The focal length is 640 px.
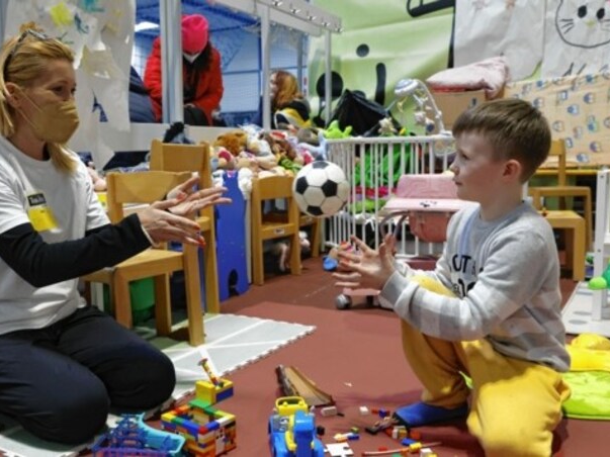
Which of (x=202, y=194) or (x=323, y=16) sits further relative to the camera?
(x=323, y=16)

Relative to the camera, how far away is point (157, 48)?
3757mm

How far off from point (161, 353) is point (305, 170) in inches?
58.6

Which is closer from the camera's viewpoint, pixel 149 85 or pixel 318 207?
pixel 318 207

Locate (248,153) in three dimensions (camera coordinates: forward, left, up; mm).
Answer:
(3725, 330, 438)

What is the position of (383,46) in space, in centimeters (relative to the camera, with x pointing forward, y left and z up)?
(545, -67, 154)

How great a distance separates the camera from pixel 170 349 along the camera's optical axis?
232 centimetres

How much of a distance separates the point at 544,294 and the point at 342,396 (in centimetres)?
67

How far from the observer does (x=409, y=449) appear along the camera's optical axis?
152 cm

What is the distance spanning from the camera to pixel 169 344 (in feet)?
7.82

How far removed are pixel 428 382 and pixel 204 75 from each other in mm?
2868

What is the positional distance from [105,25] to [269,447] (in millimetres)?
2161

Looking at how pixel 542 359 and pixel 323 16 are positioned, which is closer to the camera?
pixel 542 359

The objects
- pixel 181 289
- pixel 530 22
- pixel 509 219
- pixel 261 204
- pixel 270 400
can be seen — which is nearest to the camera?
pixel 509 219

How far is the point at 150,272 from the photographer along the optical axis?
2249mm

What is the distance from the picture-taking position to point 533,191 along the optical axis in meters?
3.83

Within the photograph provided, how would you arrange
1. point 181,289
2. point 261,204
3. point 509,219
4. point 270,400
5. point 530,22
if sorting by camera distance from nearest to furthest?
point 509,219 < point 270,400 < point 181,289 < point 261,204 < point 530,22

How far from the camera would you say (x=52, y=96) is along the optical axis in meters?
1.64

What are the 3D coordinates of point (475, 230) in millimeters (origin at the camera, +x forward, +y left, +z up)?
(1592, -420, -4)

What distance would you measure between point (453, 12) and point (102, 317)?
13.7 feet

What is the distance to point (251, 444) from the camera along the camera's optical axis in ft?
5.17

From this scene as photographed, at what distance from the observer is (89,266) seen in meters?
1.54

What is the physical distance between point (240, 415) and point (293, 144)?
263 cm
